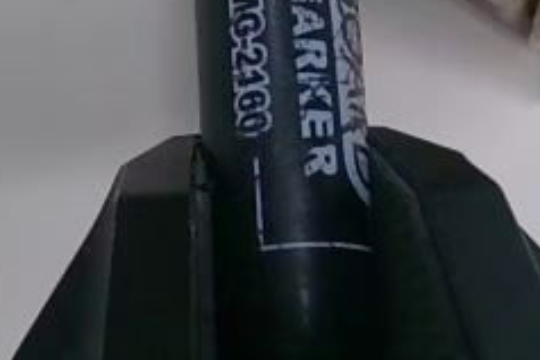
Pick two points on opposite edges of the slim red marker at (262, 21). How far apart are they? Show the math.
Physical size: about 1.7 cm
Endpoints: (198, 26), (356, 16)
Size in pixels = sqrt((356 - 198)^2 + (26 - 16)^2) = 158 px
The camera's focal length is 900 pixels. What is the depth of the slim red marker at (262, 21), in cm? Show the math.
Distance from the camera = focal length * physical size / size in pixels = 900 * 1.7 / 158 = 9.7 cm
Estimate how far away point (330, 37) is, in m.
0.092
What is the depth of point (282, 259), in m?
0.083
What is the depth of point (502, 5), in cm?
16.6
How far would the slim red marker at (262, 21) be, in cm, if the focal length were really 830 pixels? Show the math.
Distance from the camera = focal length * physical size / size in pixels = 830 * 1.7 / 158 = 8.9 cm
